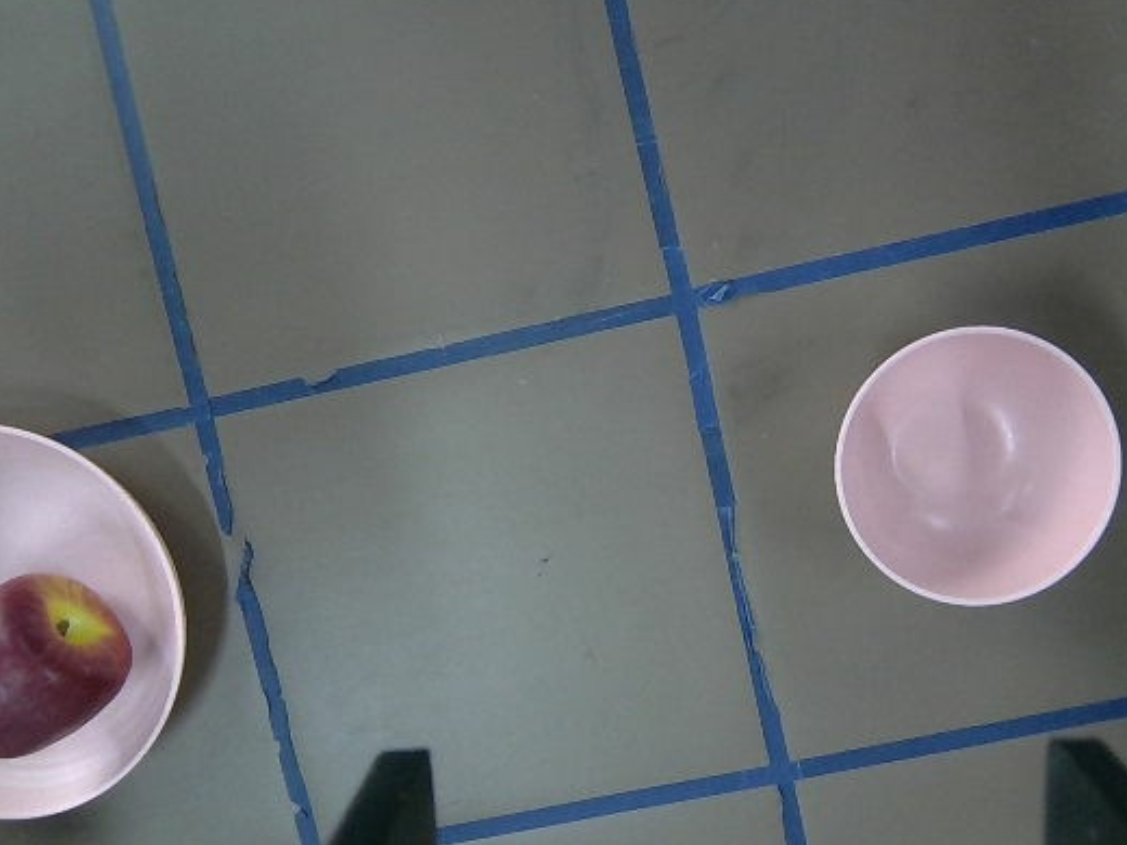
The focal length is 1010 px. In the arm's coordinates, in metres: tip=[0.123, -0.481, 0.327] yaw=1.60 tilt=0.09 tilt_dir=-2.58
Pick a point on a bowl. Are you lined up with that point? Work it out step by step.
Bowl: pixel (980, 445)
Going straight down, the gripper lands at: (721, 508)
Gap right in the image ≈ 0.120 m
Gap up in the image ≈ 0.029 m
Image right, in the arm's axes = (cos(yaw), sin(yaw)) = (cos(1.60), sin(1.60)) = (-0.029, 1.000)
Image up, in the arm's axes = (-sin(yaw), cos(yaw)) = (-1.000, -0.029)
Move = gap right * image right + gap up * image up = 0.120 * (-0.029, 1.000) + 0.029 * (-1.000, -0.029) = (-0.032, 0.119) m
New position = tip + move = (0.123, -0.481) + (-0.032, 0.119) = (0.091, -0.362) m
Length of the move = sqrt((-0.032)^2 + 0.119^2) = 0.123 m
Lined up (within 0.02 m)? 0.123 >= 0.02, so no
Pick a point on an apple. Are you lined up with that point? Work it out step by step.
Apple: pixel (44, 646)
Going straight down, the gripper lands at: (721, 508)
Gap right in the image ≈ -0.290 m
Gap up in the image ≈ -0.045 m
Image right, in the arm's axes = (cos(yaw), sin(yaw)) = (cos(1.60), sin(1.60)) = (-0.029, 1.000)
Image up, in the arm's axes = (-sin(yaw), cos(yaw)) = (-1.000, -0.029)
Move = gap right * image right + gap up * image up = -0.290 * (-0.029, 1.000) + (-0.045) * (-1.000, -0.029) = (0.053, -0.289) m
New position = tip + move = (0.123, -0.481) + (0.053, -0.289) = (0.176, -0.770) m
Length of the move = sqrt(0.053^2 + (-0.289)^2) = 0.294 m
Lined up (within 0.02 m)? 0.294 >= 0.02, so no
